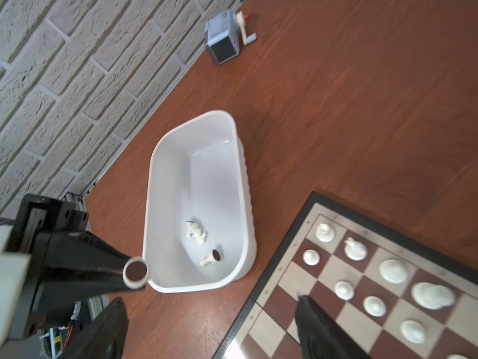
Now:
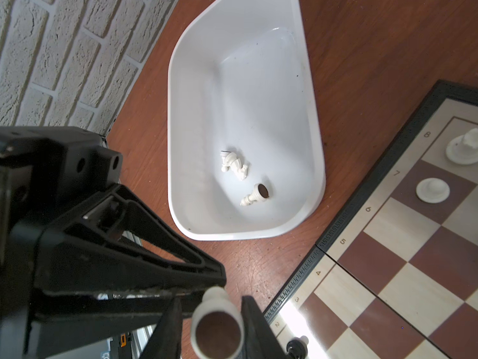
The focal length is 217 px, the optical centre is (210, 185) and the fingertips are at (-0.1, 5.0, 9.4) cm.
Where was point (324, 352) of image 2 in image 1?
out of view
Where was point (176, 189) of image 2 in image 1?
[149, 250]
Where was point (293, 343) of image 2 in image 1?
out of view
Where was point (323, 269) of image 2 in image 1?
[254, 314]
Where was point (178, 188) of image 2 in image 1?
[152, 249]
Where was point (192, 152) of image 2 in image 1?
[164, 221]
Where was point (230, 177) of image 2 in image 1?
[193, 242]
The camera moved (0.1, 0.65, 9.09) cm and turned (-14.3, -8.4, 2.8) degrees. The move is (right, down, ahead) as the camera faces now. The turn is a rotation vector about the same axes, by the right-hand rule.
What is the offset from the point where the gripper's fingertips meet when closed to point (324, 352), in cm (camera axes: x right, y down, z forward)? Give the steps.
Same point in image 1: out of view, so can't triangulate
Depth ~ 17.7 cm
Right of the camera ~ 9.3 cm
Down from the camera ~ 12.8 cm
From the fingertips = (right, down, depth) - fingertips = (9.3, 12.8, 17.7) - (-0.1, 5.0, 9.4) = (9.4, 7.8, 8.3) cm
If I closed now, would that point be between the fingertips? no
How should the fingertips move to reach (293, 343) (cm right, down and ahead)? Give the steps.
Same point in image 1: out of view, so can't triangulate
Depth ~ 18.8 cm
Right of the camera ~ 7.2 cm
Down from the camera ~ 12.9 cm
From the fingertips = (right, down, depth) - fingertips = (7.2, 12.9, 18.8) - (-0.1, 5.0, 9.4) = (7.3, 7.9, 9.4) cm
If I closed now, would that point be between the fingertips? no
